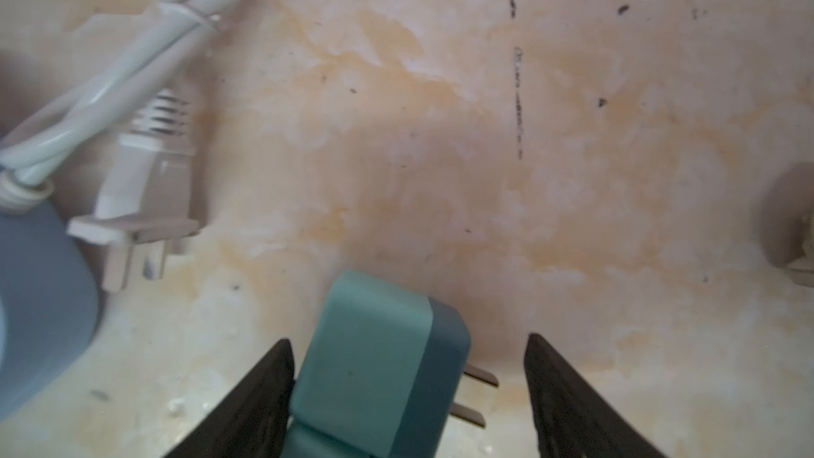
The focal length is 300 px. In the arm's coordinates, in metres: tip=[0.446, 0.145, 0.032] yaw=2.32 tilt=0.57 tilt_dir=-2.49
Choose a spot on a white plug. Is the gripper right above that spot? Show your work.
White plug: at (143, 199)
Where the gripper would land: (403, 357)
Error right in the image ~ -0.075 m
Error up in the image ~ 0.047 m
Image right, in the arm's axes = (cos(yaw), sin(yaw)) = (cos(2.32), sin(2.32)) = (-0.681, 0.732)
Image up, in the arm's axes = (-sin(yaw), cos(yaw)) = (-0.732, -0.681)
Move = error right * image right + error up * image up = -0.075 * (-0.681, 0.732) + 0.047 * (-0.732, -0.681) = (0.017, -0.087) m
New position = tip + move = (0.446, 0.145) + (0.017, -0.087) = (0.463, 0.058) m
Length of the move = sqrt(0.017**2 + (-0.087)**2) = 0.089 m
Lined up (within 0.02 m)? 0.089 >= 0.02, so no
